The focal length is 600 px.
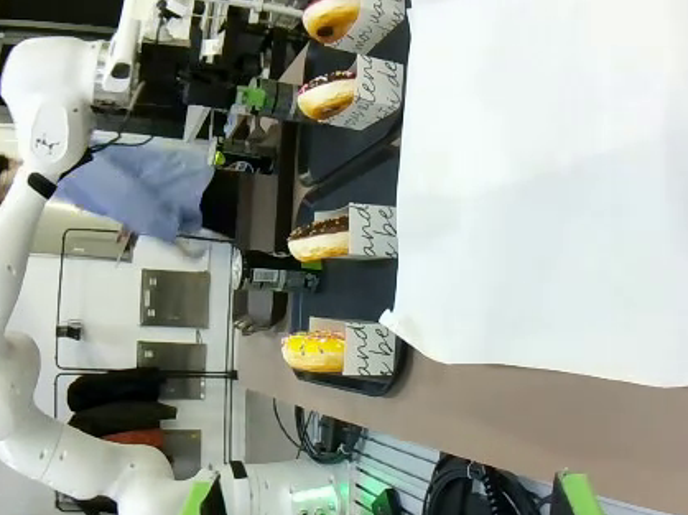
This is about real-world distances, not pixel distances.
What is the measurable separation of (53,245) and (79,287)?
14.39 inches

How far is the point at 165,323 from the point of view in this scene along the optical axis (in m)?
4.309

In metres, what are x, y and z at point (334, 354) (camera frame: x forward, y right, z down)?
(0.580, -0.009, 0.095)

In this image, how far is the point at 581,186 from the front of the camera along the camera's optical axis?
1.165ft

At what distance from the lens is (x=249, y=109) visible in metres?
0.746

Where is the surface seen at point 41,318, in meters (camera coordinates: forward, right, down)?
(3.963, -2.206, 0.396)

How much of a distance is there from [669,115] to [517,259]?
151 mm

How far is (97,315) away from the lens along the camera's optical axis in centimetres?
412.3

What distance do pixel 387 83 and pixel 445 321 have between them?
0.284 metres

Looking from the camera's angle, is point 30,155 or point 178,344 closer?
point 30,155

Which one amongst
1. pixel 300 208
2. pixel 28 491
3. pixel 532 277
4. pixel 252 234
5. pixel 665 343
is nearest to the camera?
pixel 665 343

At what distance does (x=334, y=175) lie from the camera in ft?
2.552

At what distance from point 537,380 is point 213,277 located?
422.0cm

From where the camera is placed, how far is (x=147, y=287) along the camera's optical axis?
4.273 meters

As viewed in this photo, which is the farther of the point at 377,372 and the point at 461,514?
the point at 461,514

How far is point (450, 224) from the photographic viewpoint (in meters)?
0.472

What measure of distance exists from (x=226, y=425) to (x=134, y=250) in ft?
4.938

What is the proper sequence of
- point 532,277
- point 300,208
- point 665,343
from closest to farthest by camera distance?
point 665,343
point 532,277
point 300,208

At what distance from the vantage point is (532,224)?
0.397 m

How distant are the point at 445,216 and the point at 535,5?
0.182 meters

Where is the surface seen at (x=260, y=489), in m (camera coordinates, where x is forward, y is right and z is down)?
(1.011, -0.154, 0.414)

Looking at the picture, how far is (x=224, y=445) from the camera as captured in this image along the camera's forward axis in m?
4.413

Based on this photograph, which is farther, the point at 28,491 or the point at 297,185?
the point at 28,491
